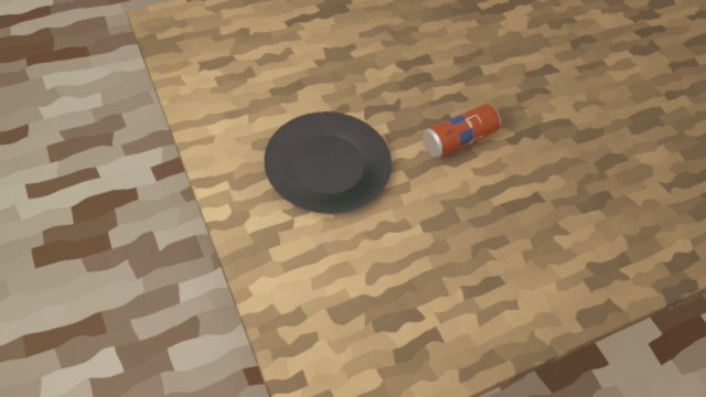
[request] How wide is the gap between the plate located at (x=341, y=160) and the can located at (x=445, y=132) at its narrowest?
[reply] 0.064 meters
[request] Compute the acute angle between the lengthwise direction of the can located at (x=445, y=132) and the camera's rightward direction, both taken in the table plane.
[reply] 31 degrees
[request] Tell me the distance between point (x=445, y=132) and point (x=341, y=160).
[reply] 0.180 meters
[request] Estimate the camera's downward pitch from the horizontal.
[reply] 56 degrees
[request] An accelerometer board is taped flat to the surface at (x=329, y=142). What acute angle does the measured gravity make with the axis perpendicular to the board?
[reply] 0 degrees
